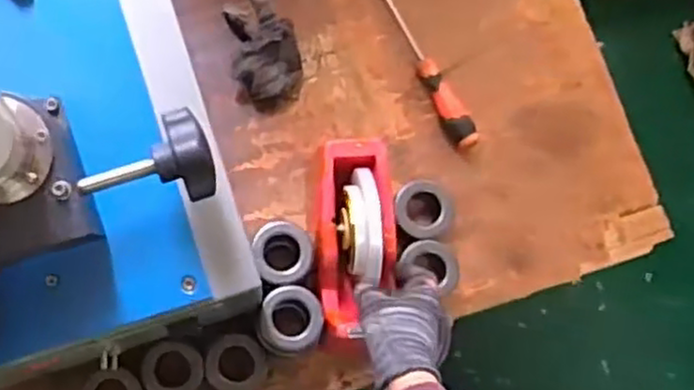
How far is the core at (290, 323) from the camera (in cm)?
69.2
